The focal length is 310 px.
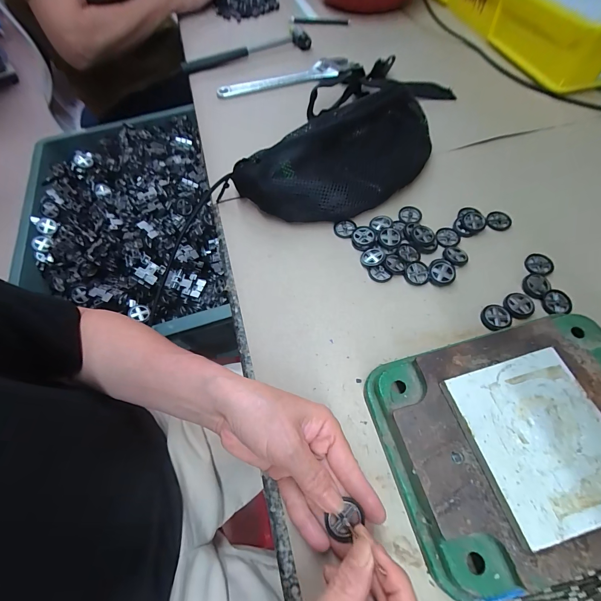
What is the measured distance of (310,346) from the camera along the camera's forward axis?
310mm

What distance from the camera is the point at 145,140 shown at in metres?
0.583

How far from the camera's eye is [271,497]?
0.817ft

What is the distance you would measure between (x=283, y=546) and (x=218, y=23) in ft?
3.195

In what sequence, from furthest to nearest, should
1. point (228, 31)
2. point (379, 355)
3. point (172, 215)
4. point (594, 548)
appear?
1. point (228, 31)
2. point (172, 215)
3. point (379, 355)
4. point (594, 548)

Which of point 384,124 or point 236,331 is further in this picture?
point 384,124

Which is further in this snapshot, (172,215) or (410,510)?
(172,215)

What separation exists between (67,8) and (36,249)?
441 millimetres

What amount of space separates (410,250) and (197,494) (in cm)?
37.8

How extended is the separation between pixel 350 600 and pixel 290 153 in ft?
1.255

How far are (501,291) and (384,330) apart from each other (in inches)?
5.13

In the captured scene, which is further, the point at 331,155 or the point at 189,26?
the point at 189,26

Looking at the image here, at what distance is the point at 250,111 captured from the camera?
561 mm

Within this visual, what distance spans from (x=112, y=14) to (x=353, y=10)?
48.4 centimetres

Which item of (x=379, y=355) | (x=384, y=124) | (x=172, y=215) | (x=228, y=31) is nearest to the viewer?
(x=379, y=355)

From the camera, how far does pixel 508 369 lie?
0.236 metres

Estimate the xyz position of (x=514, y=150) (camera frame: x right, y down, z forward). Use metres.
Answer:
(0.304, -0.213, 0.440)

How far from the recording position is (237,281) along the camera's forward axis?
0.357 metres

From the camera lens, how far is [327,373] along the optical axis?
0.295 meters

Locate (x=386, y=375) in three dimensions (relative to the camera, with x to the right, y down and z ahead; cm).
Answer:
(7.4, 6.4, 26.4)

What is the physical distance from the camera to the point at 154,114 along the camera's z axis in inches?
25.78

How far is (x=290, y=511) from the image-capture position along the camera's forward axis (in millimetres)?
221

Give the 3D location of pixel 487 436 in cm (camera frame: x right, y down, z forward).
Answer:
(13.0, 9.4, 21.4)
